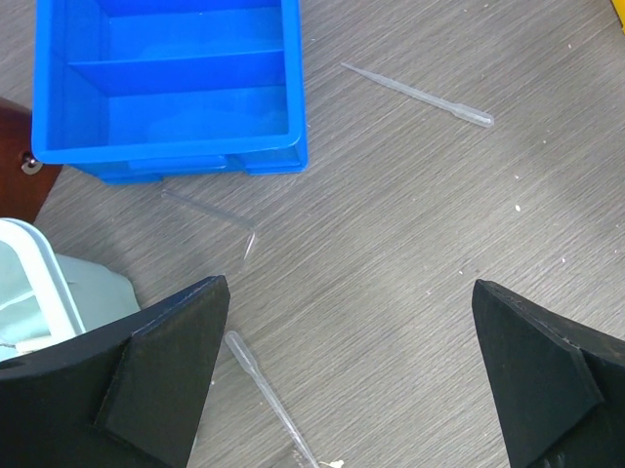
**Question:** If I push the pipette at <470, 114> from its left side, will it move toward the centre or away from the centre of the photo?
**Answer:** away from the centre

**Question:** Is the blue bin at <171, 92> neither left of the centre nor in the exact middle of the photo?
**Answer:** no

